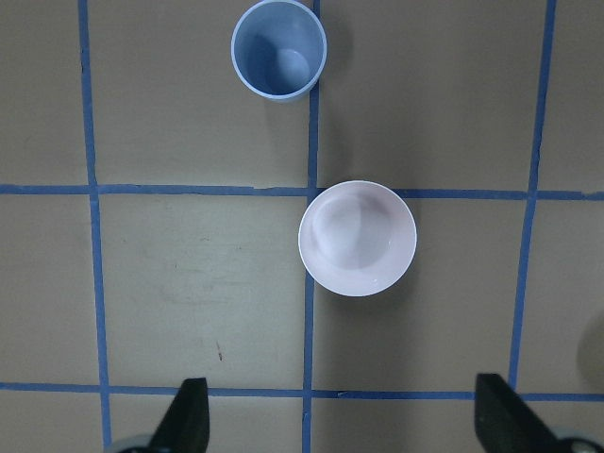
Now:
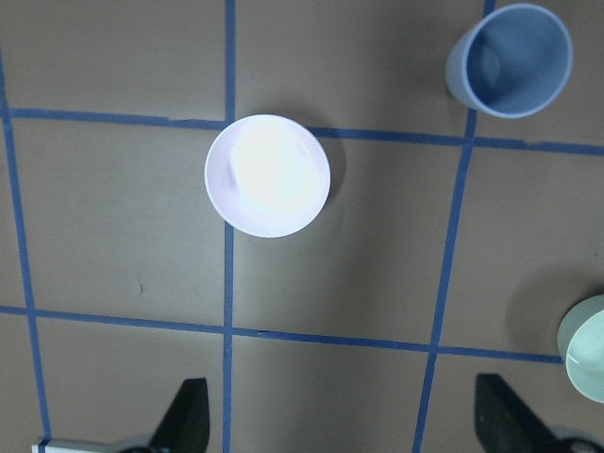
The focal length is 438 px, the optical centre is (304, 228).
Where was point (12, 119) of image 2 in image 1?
[100, 195]
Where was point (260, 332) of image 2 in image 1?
[339, 393]
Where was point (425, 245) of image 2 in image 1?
[498, 295]
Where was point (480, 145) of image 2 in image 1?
[543, 198]
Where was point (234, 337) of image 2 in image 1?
[313, 399]
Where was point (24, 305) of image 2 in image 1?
[98, 382]
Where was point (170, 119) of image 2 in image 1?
[254, 188]
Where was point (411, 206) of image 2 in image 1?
[484, 258]
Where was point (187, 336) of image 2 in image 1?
[266, 402]
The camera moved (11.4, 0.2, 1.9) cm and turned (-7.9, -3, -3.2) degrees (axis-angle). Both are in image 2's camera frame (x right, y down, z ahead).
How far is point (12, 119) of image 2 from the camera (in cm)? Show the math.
Match in image 1: (100, 195)
Lens distortion: small
Without the rotation = (100, 195) rotated by (7.9, 3, 3.2) degrees = (127, 124)
Parallax in x = 127 - 12 = 115 px
Pixels from centre = 127 - 304 = -177 px
Depth = (focal length × move right - pixels from centre × move ahead) / parallax = (438 × 11.4 - (-177) × 1.9) / 115 = (4993.2 - (-336.3)) / 115 = 5329.5 / 115 = 46.3 cm
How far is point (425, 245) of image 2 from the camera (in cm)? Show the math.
Match in image 1: (498, 295)
Lens distortion: small
Without the rotation = (498, 295) rotated by (7.9, 3, 3.2) degrees = (521, 246)
Parallax in x = 521 - 425 = 96 px
Pixels from centre = 521 - 304 = 217 px
Depth = (focal length × move right - pixels from centre × move ahead) / parallax = (438 × 11.4 - 217 × 1.9) / 96 = (4993.2 - 412.3) / 96 = 4580.9 / 96 = 47.7 cm
